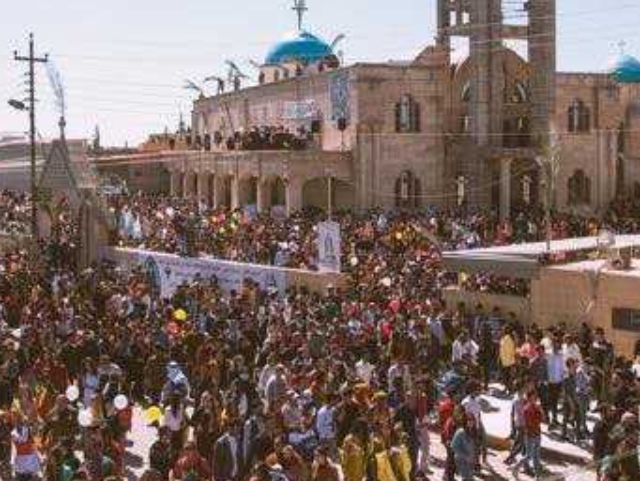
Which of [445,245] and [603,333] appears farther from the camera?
[445,245]

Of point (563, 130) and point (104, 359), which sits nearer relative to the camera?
point (104, 359)

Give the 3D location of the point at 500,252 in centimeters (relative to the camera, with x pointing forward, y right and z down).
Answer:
(2233, 418, 26)

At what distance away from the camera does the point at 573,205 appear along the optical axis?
142 ft

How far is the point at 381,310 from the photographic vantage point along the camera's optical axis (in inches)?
828

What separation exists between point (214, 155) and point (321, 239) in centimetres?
2472

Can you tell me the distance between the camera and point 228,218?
38.9 m

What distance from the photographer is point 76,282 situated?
87.4 ft

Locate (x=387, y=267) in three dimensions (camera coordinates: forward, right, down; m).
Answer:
(26.39, 1.85, 0.72)

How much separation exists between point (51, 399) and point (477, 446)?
20.7 feet

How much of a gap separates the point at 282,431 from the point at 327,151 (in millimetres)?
30470

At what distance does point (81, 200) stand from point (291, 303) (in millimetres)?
11446

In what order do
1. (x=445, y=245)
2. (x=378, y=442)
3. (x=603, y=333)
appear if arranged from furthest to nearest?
1. (x=445, y=245)
2. (x=603, y=333)
3. (x=378, y=442)

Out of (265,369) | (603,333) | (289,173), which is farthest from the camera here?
(289,173)

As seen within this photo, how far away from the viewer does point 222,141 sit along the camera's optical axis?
53268 mm

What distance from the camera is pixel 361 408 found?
1336cm

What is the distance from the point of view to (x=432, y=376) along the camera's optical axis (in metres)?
16.6

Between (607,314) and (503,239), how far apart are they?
12.4m

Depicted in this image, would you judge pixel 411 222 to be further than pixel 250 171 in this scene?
No

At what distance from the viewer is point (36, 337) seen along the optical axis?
17.7m

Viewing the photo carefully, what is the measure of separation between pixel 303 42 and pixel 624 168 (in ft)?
68.8

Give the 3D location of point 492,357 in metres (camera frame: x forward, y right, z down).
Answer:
(19.73, 3.50, 2.35)

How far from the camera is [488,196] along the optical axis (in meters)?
41.7
